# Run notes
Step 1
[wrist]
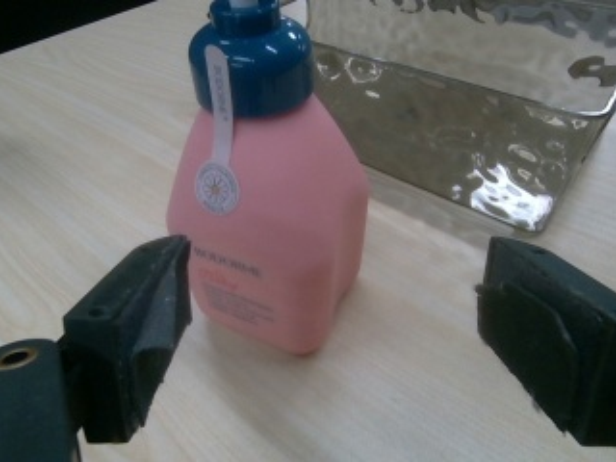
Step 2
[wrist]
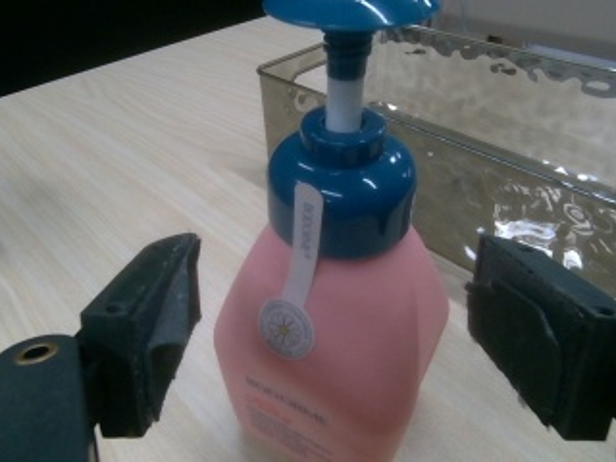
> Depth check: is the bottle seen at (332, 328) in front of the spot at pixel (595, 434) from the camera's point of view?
No
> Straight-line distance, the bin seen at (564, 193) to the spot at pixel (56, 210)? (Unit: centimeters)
31.4
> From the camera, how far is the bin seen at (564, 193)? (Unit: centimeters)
18.3
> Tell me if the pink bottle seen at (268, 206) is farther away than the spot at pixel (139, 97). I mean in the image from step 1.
No
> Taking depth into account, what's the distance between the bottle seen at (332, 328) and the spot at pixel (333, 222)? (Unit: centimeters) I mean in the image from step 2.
3.0
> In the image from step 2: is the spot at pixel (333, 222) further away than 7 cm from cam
Yes
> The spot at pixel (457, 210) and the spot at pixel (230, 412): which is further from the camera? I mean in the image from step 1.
spot at pixel (457, 210)
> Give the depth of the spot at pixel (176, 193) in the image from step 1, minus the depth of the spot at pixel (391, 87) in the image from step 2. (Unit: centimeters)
-24.3
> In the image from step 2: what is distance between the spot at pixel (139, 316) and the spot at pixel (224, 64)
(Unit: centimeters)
49.1
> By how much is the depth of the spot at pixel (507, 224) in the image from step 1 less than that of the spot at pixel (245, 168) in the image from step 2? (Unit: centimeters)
9.0
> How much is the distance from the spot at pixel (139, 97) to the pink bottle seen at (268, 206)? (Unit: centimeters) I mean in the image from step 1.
30.5
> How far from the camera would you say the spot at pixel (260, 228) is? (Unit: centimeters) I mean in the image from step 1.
13.8
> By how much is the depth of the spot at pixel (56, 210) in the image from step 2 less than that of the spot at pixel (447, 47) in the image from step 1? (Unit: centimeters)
6.2
